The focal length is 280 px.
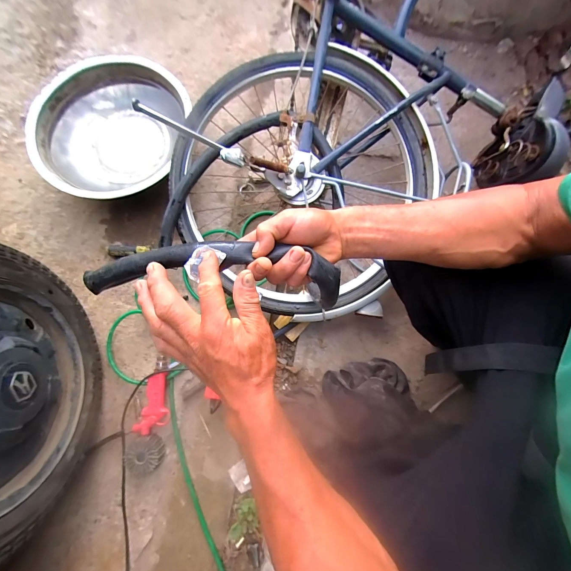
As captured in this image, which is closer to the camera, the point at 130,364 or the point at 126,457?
the point at 126,457

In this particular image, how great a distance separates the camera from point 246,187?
736 millimetres

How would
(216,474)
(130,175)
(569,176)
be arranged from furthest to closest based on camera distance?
(130,175) → (216,474) → (569,176)

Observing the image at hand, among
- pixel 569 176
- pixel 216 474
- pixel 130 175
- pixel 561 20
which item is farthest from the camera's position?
pixel 561 20

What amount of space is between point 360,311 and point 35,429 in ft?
1.993

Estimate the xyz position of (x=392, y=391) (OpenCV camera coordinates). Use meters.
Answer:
(0.217, 0.215, 0.560)

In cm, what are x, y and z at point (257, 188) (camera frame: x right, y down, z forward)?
(-7.4, -25.9, 73.8)

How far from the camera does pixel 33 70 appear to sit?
2.652ft

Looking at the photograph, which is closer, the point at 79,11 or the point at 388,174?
the point at 388,174

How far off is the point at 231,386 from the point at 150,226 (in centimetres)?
57.9

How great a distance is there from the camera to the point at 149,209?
70.0 cm

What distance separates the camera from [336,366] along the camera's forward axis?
0.643m

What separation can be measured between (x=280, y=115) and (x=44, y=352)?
0.621 metres

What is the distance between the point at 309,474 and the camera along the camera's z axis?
253mm

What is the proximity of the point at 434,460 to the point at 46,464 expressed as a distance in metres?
0.587

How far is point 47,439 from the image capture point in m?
0.479

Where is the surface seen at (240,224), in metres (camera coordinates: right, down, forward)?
(-0.117, -0.158, 0.716)

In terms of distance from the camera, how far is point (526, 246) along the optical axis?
0.317 meters

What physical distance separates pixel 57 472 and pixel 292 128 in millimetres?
748

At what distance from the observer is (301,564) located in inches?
8.36

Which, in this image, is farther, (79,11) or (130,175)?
(79,11)

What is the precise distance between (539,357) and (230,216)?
0.641 meters

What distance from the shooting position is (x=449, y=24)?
0.855m
